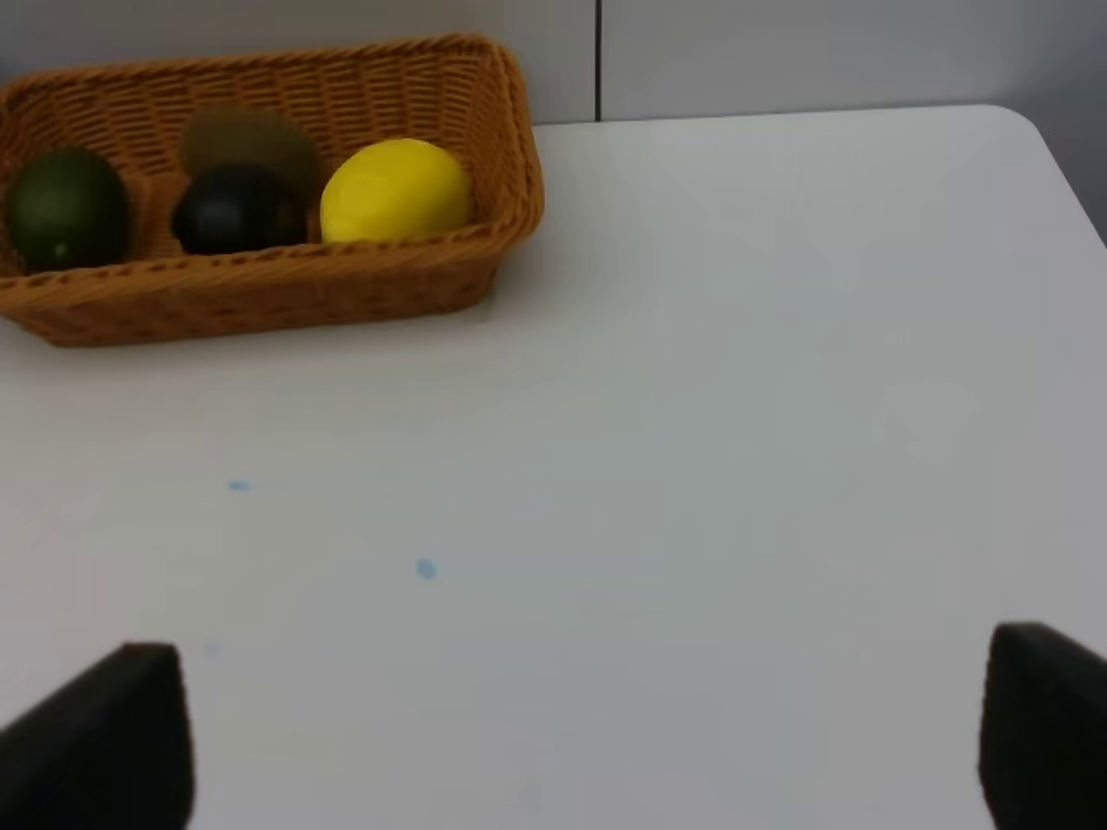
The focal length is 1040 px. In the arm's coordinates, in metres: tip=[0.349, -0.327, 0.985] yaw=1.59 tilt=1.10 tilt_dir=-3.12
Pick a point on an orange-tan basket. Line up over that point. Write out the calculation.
Orange-tan basket: at (260, 286)
Where the gripper would land: below the image
Error right in the image ≈ -0.139 m
Error up in the image ≈ 0.313 m
Image right, in the arm's axes = (cos(yaw), sin(yaw)) = (cos(1.59), sin(1.59)) = (-0.019, 1.000)
Image up, in the arm's axes = (-sin(yaw), cos(yaw)) = (-1.000, -0.019)
Move = error right · image right + error up · image up = -0.139 · (-0.019, 1.000) + 0.313 · (-1.000, -0.019) = (-0.310, -0.145) m
Target = tip + move = (0.349, -0.327) + (-0.310, -0.145) = (0.039, -0.472) m
Length of the move = √((-0.310)² + (-0.145)²) = 0.342 m
Lined up to begin with (within 0.02 m)? 0.342 ≥ 0.02, so no
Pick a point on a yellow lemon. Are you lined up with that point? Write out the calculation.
Yellow lemon: at (395, 192)
Where the gripper would land: below the image
Error right in the image ≈ -0.080 m
Error up in the image ≈ 0.368 m
Image right, in the arm's axes = (cos(yaw), sin(yaw)) = (cos(1.59), sin(1.59)) = (-0.019, 1.000)
Image up, in the arm's axes = (-sin(yaw), cos(yaw)) = (-1.000, -0.019)
Move = error right · image right + error up · image up = -0.080 · (-0.019, 1.000) + 0.368 · (-1.000, -0.019) = (-0.366, -0.087) m
Target = tip + move = (0.349, -0.327) + (-0.366, -0.087) = (-0.017, -0.414) m
Length of the move = √((-0.366)² + (-0.087)²) = 0.376 m
Lined up (within 0.02 m)? 0.376 ≥ 0.02, so no
